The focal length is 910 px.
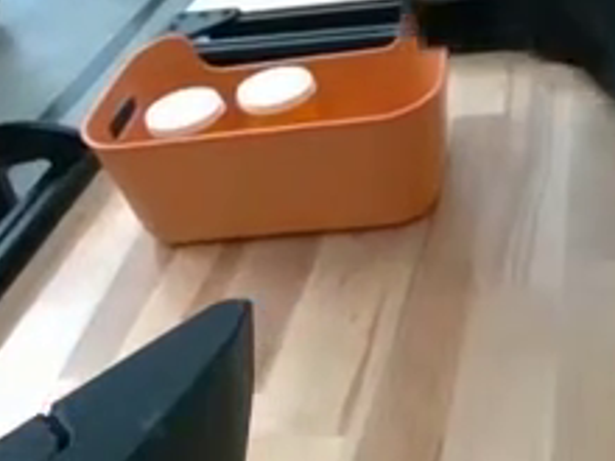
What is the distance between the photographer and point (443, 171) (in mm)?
502

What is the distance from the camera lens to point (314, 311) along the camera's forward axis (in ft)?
1.52

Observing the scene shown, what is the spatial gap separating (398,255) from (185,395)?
1.336 feet

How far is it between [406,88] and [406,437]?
25.2 cm

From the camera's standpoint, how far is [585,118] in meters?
0.55

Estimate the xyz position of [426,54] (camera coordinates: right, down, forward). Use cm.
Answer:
(7.0, -10.3, 52.3)

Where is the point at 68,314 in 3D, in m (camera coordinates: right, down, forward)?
(-0.130, 0.045, 0.511)

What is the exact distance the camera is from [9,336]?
1.663 ft

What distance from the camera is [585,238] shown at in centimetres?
45.7

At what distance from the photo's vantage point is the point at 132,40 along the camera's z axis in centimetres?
304.4

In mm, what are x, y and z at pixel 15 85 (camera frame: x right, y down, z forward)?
(-938, -473, 2988)

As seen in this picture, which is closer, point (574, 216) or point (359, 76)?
point (574, 216)

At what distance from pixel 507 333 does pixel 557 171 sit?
0.435ft

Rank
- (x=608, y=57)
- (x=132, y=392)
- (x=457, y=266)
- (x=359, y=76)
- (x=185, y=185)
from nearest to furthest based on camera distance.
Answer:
(x=132, y=392), (x=608, y=57), (x=457, y=266), (x=185, y=185), (x=359, y=76)

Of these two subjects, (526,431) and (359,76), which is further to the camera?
(359,76)

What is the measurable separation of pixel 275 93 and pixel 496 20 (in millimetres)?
278

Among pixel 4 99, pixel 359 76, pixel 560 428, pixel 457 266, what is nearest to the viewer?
pixel 560 428

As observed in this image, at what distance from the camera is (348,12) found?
0.72 meters

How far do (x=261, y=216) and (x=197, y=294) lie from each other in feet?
0.18

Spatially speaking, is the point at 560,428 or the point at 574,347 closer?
the point at 560,428

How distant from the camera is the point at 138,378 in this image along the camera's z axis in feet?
0.27

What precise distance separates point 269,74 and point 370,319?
0.599ft

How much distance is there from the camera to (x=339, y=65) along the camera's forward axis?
22.54 inches
